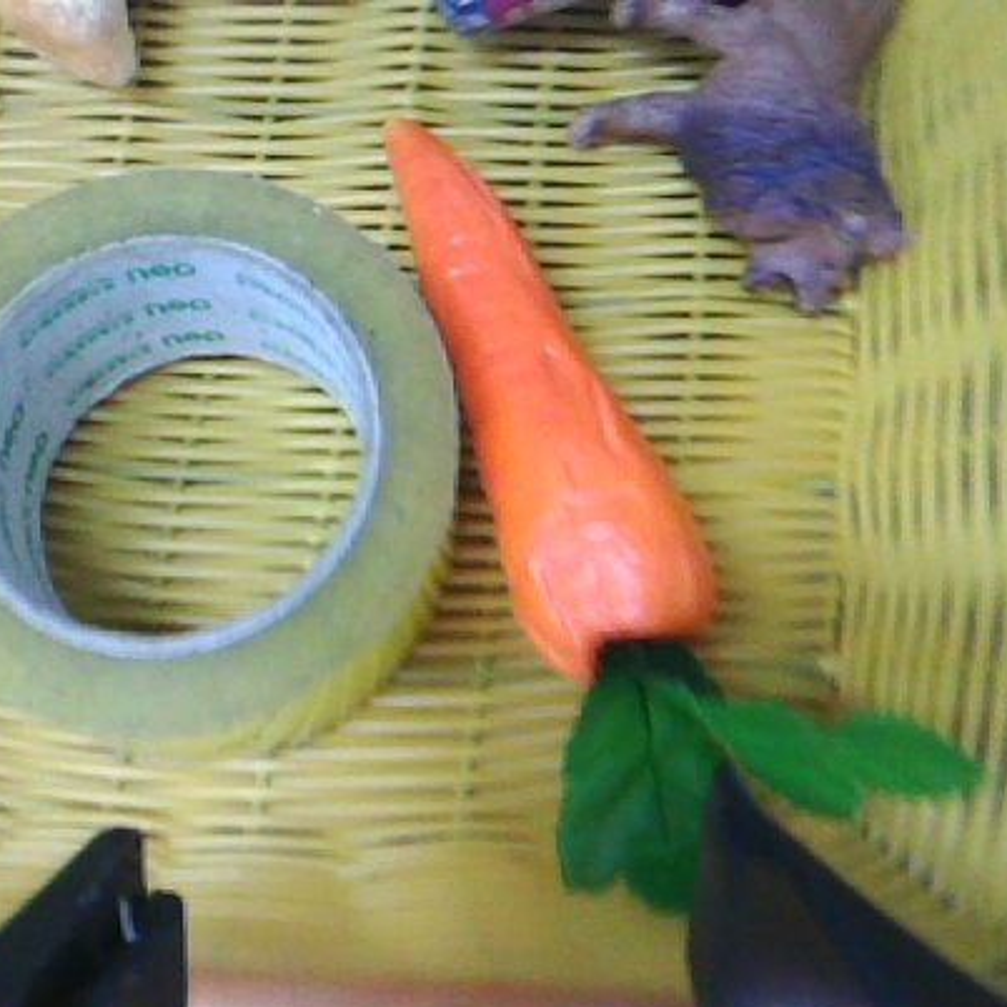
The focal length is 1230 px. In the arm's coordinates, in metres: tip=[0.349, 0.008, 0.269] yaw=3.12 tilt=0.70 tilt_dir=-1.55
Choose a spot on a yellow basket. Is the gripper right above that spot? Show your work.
Yellow basket: at (923, 469)
Spot straight below the gripper: (454, 956)
Error right in the picture ≈ 0.098 m
Error up in the picture ≈ 0.094 m
Picture right, in the arm's axes = (cos(yaw), sin(yaw)) = (cos(3.12), sin(3.12)) = (-1.000, 0.022)
Picture up, in the arm's axes = (-sin(yaw), cos(yaw)) = (-0.022, -1.000)
Move = error right * picture right + error up * picture up = 0.098 * (-1.000, 0.022) + 0.094 * (-0.022, -1.000) = (-0.100, -0.092) m
Goal = tip + move = (0.349, 0.008) + (-0.100, -0.092) = (0.249, -0.084) m
Distance to move = sqrt((-0.100)^2 + (-0.092)^2) = 0.136 m
Lined up (within 0.02 m)? 0.136 >= 0.02, so no
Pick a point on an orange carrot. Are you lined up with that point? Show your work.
Orange carrot: at (604, 552)
Spot straight below the gripper: (454, 956)
Error right in the picture ≈ 0.031 m
Error up in the picture ≈ 0.073 m
Picture right, in the arm's axes = (cos(yaw), sin(yaw)) = (cos(3.12), sin(3.12)) = (-1.000, 0.022)
Picture up, in the arm's axes = (-sin(yaw), cos(yaw)) = (-0.022, -1.000)
Move = error right * picture right + error up * picture up = 0.031 * (-1.000, 0.022) + 0.073 * (-0.022, -1.000) = (-0.033, -0.072) m
Goal = tip + move = (0.349, 0.008) + (-0.033, -0.072) = (0.316, -0.064) m
Distance to move = sqrt((-0.033)^2 + (-0.072)^2) = 0.079 m
Lined up (within 0.02 m)? 0.079 >= 0.02, so no
